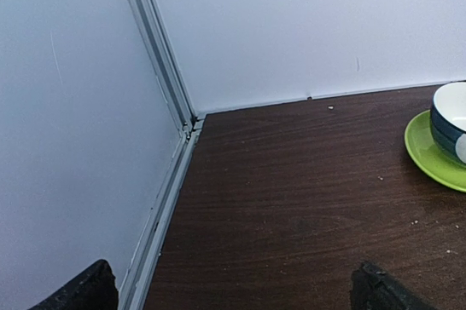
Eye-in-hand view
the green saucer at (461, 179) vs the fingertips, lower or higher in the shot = higher
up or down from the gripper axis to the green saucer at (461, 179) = down
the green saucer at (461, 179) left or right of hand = right
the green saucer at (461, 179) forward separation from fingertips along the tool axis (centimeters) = 13.0
